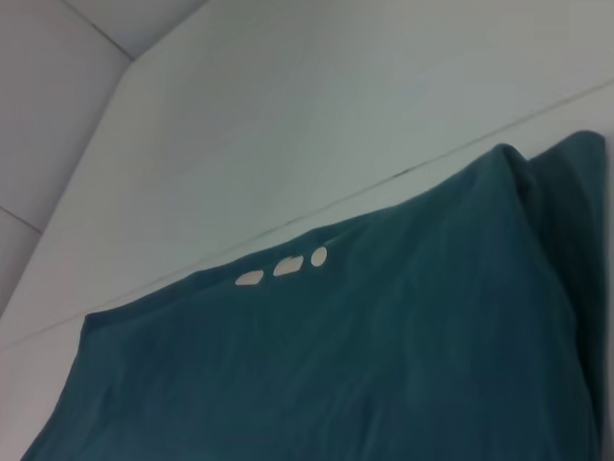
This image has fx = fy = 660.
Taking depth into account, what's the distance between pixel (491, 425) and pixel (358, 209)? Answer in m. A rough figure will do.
About 0.21m.
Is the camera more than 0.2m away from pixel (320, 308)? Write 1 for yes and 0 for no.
1
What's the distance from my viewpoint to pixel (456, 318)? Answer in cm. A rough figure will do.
About 35cm.
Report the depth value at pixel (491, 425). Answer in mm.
About 299mm.
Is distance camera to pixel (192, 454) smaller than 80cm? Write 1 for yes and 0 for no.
1
